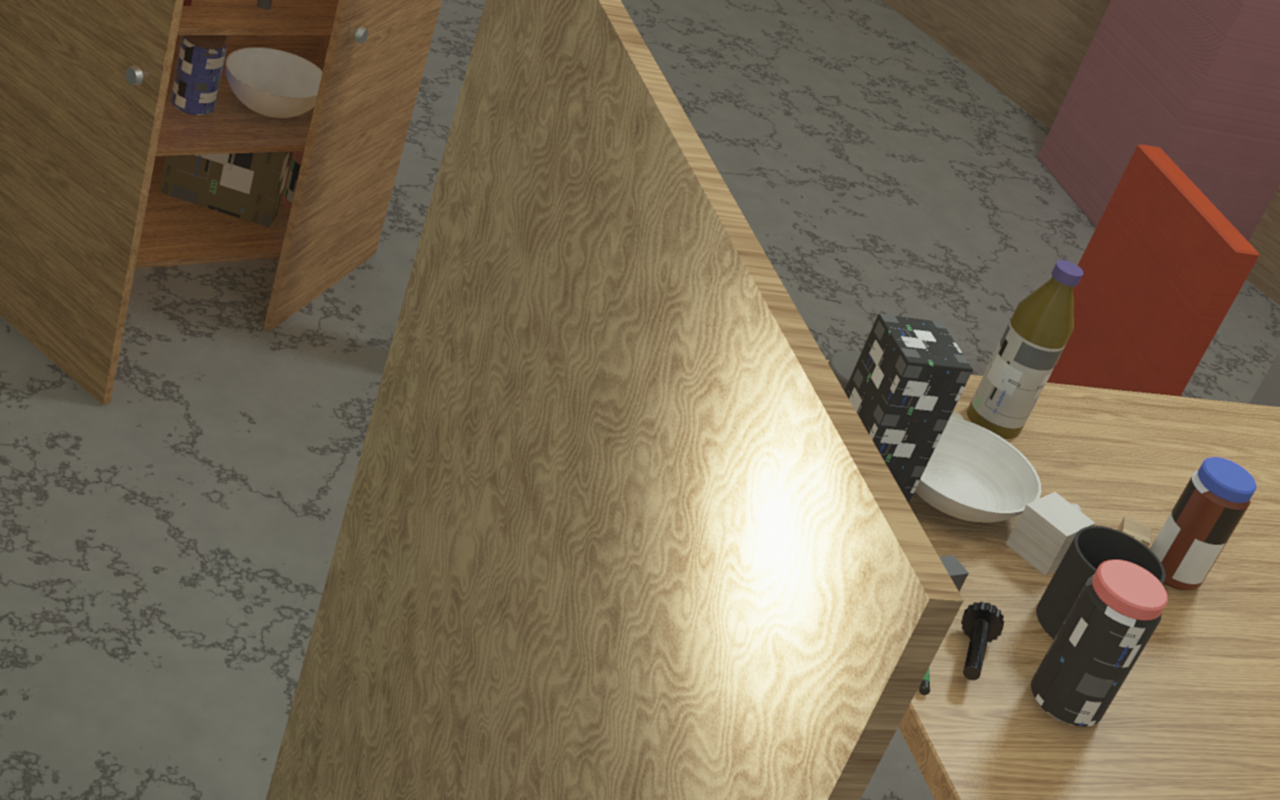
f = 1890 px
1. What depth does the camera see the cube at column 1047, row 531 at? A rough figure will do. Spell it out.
One hundred eighty-five centimetres.
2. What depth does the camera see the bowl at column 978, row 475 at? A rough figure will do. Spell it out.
One hundred ninety-six centimetres.
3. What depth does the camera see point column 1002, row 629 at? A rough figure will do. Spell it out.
One hundred seventy-two centimetres.
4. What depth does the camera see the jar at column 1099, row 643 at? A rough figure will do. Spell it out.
One hundred sixty-two centimetres.
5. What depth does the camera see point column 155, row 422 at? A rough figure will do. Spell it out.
Two hundred ninety-one centimetres.
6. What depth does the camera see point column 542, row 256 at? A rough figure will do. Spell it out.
One hundred fifty-two centimetres.
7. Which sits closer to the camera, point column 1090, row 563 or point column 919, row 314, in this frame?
Point column 1090, row 563.
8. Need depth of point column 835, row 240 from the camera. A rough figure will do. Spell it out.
Four hundred fourteen centimetres.
